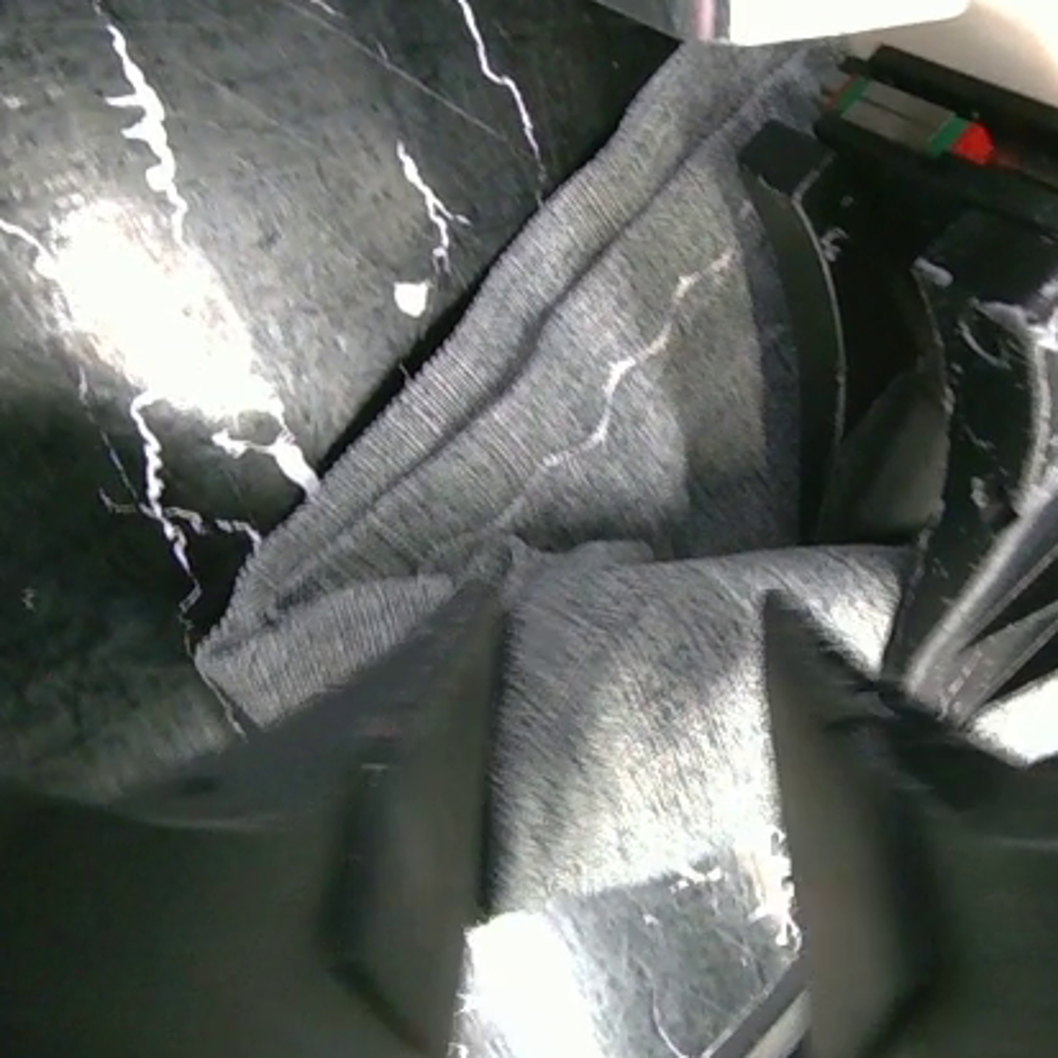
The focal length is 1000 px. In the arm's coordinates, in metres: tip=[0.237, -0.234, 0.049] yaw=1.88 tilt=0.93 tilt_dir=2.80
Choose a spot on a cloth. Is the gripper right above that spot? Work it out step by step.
Cloth: pixel (587, 452)
Going straight down, the gripper lands at: (571, 589)
Gap right in the picture: about 0.017 m
Gap up in the picture: about 0.019 m
Picture right, in the arm's axes = (cos(yaw), sin(yaw)) = (cos(1.88), sin(1.88)) = (-0.304, 0.953)
Picture up, in the arm's axes = (-sin(yaw), cos(yaw)) = (-0.953, -0.304)
Move = gap right * picture right + gap up * picture up = 0.017 * (-0.304, 0.953) + 0.019 * (-0.953, -0.304) = (-0.023, 0.010) m
New position = tip + move = (0.237, -0.234) + (-0.023, 0.010) = (0.214, -0.224) m
Length of the move = sqrt((-0.023)^2 + 0.010^2) = 0.025 m
Lined up (within 0.02 m)? 0.025 >= 0.02, so no
